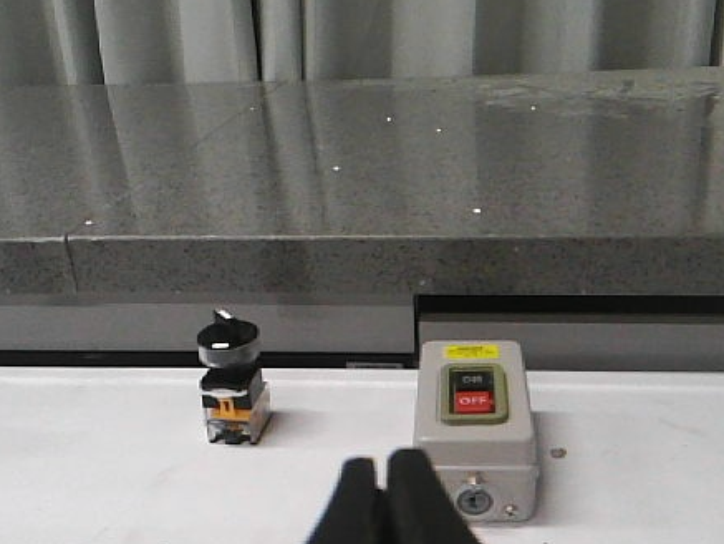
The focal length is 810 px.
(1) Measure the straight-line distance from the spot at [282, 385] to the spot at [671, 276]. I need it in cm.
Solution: approx. 24.8 cm
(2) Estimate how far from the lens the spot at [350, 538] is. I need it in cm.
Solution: approx. 8.7 cm
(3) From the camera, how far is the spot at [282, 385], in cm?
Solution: approx. 52.5 cm
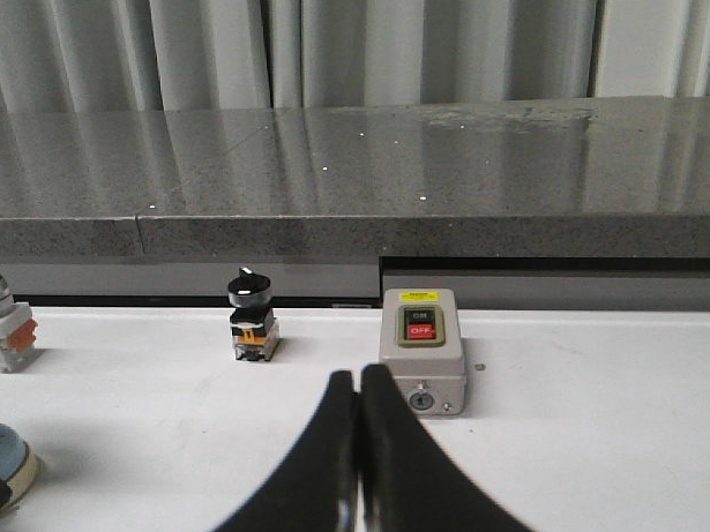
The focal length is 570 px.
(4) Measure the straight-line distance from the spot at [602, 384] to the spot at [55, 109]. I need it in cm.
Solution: approx. 117.3 cm
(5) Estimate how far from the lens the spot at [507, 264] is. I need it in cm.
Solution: approx. 51.4 cm
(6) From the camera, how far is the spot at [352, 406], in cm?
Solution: approx. 9.4 cm
